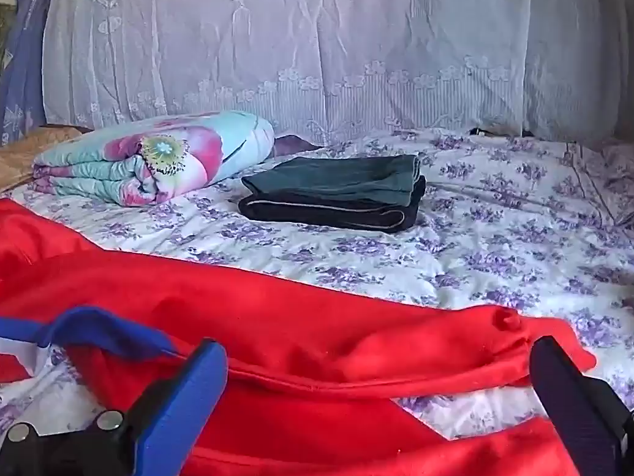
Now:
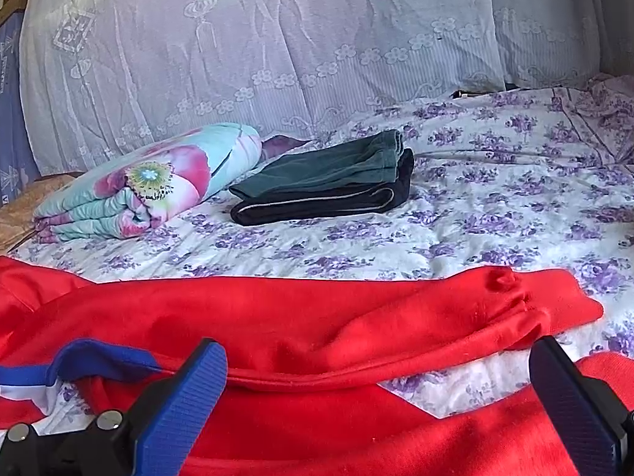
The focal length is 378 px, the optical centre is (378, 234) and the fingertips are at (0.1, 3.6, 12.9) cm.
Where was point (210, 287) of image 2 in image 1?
[223, 277]
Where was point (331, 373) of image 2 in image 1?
[346, 384]
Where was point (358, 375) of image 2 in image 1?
[372, 389]
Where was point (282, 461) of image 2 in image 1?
[299, 463]
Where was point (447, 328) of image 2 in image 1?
[456, 357]
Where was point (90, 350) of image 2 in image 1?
[97, 320]
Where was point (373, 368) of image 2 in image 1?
[388, 384]
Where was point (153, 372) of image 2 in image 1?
[165, 355]
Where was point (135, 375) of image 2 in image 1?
[143, 354]
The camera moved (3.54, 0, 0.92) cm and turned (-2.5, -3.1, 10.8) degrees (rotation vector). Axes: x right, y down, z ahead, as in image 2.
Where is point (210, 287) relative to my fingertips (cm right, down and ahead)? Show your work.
Match in image 1: (223, 277)
Lens distortion: too large to triangulate
Depth ≈ 28.0 cm
Right of the camera ≈ -13.5 cm
Down from the camera ≈ 4.2 cm
From the fingertips = (right, down, depth) - fingertips = (-13.5, 4.2, 28.0) - (0.1, 3.6, 12.9) = (-13.6, 0.6, 15.1) cm
Would closing now pinch that exact spot? no
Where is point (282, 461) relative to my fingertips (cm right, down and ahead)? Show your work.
Match in image 1: (299, 463)
Lens distortion: too large to triangulate
Depth ≈ 14.2 cm
Right of the camera ≈ -4.3 cm
Down from the camera ≈ 10.1 cm
From the fingertips = (right, down, depth) - fingertips = (-4.3, 10.1, 14.2) - (0.1, 3.6, 12.9) = (-4.4, 6.5, 1.3) cm
Would closing now pinch that exact spot? no
